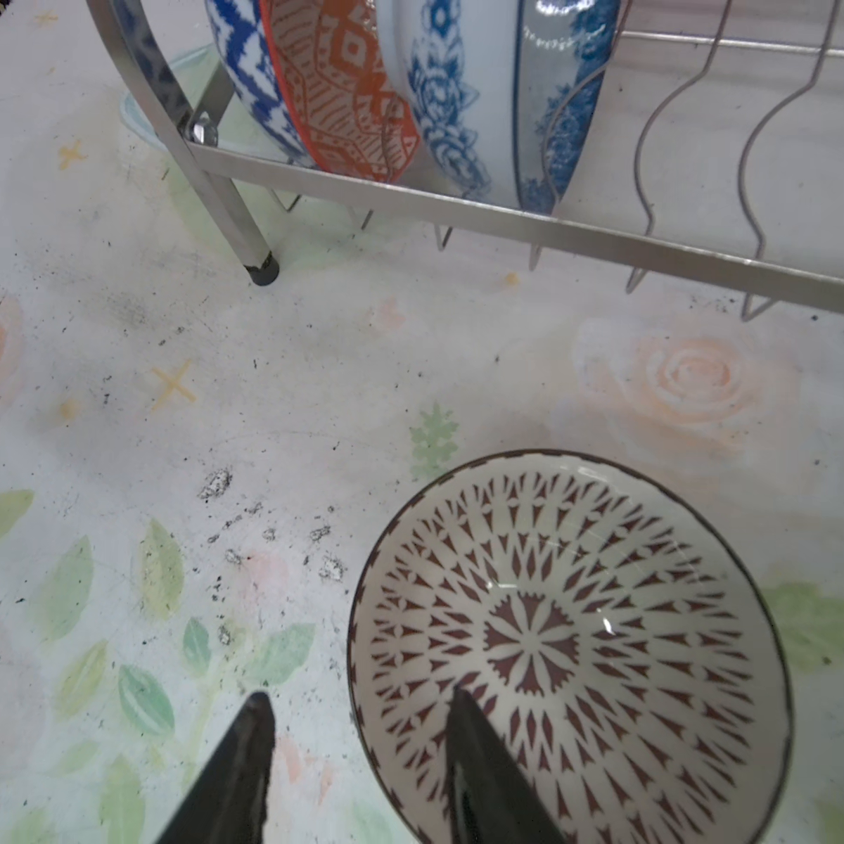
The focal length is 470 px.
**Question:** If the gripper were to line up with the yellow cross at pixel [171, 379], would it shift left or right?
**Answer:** left

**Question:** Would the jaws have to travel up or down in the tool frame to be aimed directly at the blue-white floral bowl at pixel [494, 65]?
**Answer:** up

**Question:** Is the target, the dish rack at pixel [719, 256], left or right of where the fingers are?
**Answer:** right

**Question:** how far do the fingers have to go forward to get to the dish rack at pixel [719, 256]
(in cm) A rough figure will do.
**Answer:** 7 centimeters

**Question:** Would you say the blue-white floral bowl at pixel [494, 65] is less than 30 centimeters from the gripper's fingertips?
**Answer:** yes

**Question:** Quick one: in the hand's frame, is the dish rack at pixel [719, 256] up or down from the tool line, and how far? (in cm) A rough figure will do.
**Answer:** up by 7 centimeters

